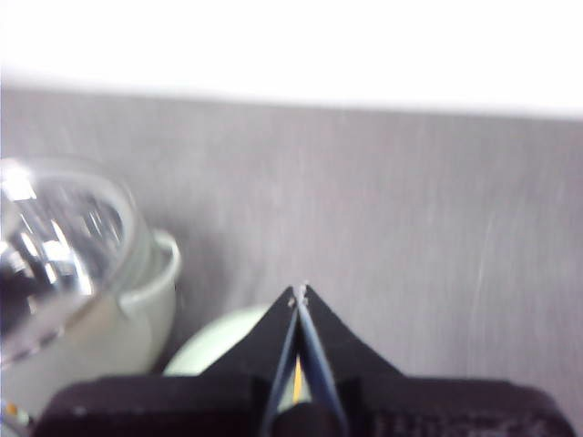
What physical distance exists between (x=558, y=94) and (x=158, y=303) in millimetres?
661

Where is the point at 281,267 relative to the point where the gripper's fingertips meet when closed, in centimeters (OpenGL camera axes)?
(-2.0, -3.4, -35.3)

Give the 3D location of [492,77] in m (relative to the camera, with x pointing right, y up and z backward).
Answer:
(0.307, 0.222, -0.655)

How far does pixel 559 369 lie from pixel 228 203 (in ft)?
1.395

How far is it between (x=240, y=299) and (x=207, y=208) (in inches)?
6.68

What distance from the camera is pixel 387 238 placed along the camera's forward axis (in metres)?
0.510

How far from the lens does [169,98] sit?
0.800m

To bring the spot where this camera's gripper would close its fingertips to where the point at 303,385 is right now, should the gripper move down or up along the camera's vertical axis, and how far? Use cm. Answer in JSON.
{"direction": "down", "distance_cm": 10.1}

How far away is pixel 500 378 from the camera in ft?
1.229

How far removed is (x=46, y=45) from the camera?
2.711 ft

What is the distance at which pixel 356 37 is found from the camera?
2.169ft

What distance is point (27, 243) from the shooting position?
41.9cm

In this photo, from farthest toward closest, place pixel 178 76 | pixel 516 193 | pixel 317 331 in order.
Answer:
pixel 178 76 → pixel 516 193 → pixel 317 331

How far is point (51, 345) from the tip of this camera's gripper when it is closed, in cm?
23.5

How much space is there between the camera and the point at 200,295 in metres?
0.465

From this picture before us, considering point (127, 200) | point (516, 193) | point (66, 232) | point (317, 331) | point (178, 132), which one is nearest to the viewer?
point (317, 331)

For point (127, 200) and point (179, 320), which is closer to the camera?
point (127, 200)

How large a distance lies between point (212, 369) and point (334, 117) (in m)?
0.671

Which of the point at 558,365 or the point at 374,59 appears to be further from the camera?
the point at 374,59

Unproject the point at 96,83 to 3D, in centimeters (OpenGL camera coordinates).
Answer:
(-42.4, 28.1, -86.4)

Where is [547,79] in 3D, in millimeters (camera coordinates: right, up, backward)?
(382, 212, -635)

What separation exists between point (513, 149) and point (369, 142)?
0.700 feet

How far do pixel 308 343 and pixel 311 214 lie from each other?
1.482 feet

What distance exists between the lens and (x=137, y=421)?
0.171 ft

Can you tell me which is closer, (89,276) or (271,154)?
(89,276)

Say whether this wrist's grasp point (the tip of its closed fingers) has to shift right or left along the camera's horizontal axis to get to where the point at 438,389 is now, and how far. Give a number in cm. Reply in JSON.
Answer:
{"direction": "right", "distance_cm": 1.9}

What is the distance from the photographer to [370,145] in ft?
2.150
